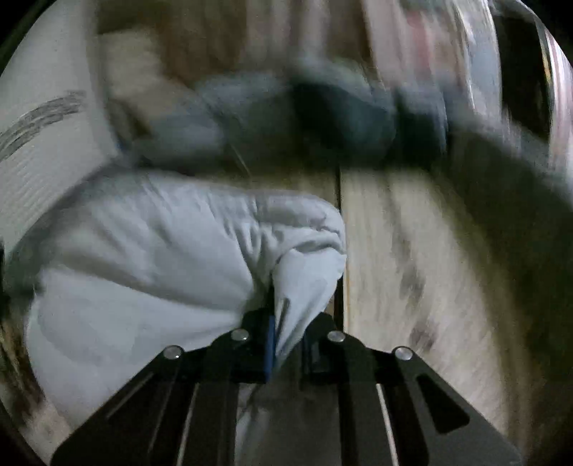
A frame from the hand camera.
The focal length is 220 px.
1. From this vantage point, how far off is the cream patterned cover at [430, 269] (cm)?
The camera is 36.3cm from the cream patterned cover at [430, 269].
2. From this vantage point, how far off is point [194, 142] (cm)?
The camera is 85.0cm from point [194, 142].
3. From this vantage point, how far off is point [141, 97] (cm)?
The camera is 113.1cm from point [141, 97].
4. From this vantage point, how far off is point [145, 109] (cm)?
The camera is 113.3cm from point [145, 109].
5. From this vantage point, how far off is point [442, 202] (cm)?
The camera is 49.6cm from point [442, 202].
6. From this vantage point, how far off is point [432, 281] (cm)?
The camera is 34.1cm from point [432, 281].
